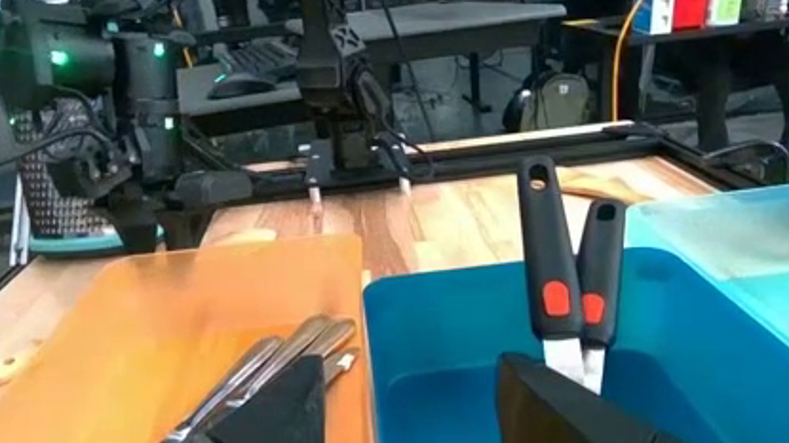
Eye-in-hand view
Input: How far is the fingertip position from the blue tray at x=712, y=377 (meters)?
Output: approx 0.277 m
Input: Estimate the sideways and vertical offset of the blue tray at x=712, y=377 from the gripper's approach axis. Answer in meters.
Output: right 0.173 m, down 0.109 m
